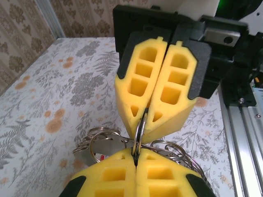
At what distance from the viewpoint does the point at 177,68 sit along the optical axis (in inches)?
3.88

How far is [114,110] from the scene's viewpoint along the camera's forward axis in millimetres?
448

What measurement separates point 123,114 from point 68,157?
0.332 m

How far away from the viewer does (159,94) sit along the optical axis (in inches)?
3.71

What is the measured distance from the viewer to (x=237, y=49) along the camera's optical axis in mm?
122

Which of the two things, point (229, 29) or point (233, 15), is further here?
point (233, 15)

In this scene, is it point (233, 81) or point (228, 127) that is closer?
point (228, 127)

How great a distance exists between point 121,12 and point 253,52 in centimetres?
36.0

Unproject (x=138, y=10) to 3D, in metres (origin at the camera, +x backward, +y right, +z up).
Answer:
(-0.119, 0.005, 0.066)

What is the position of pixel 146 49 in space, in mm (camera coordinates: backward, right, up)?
(-106, 9, 33)

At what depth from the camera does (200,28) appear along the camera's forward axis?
0.353 feet

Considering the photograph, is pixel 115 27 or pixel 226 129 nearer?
pixel 115 27

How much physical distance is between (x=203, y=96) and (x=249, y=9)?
0.142m

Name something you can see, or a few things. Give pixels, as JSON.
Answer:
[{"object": "keyring", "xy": [140, 129]}]

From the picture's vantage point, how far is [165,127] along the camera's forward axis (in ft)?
0.312

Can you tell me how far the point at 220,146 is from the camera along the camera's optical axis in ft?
1.123

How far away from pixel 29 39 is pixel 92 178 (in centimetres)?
81.9

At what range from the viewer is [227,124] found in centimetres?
37.6
